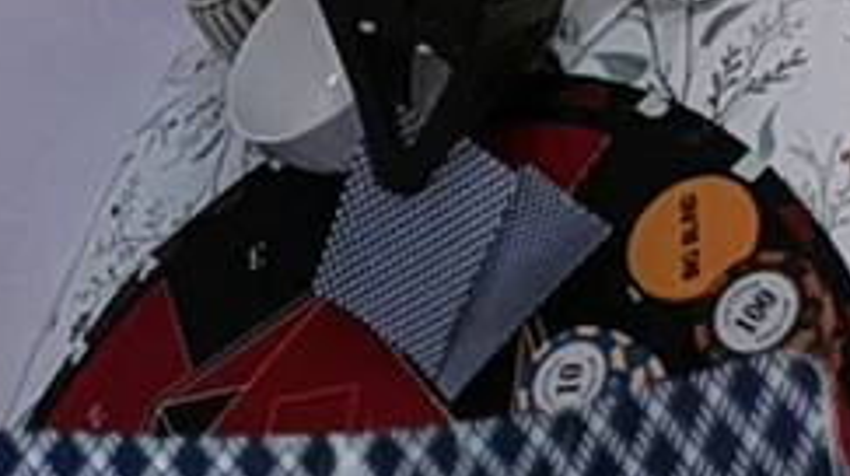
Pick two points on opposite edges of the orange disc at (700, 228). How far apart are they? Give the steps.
Physical size ≈ 4.9 cm
Edge pixels: (641, 288), (743, 187)
Size in the image = √((743 − 641)² + (288 − 187)²) = 144 px
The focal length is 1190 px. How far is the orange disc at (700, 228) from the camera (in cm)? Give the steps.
Depth = focal length × physical size / size in the image = 1190 × 4.9 / 144 = 40.5 cm
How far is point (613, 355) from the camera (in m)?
0.382
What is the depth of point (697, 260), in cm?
38.3
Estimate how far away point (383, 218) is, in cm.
44.7
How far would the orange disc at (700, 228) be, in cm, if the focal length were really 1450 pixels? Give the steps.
Depth = focal length × physical size / size in the image = 1450 × 4.9 / 144 = 49.3 cm
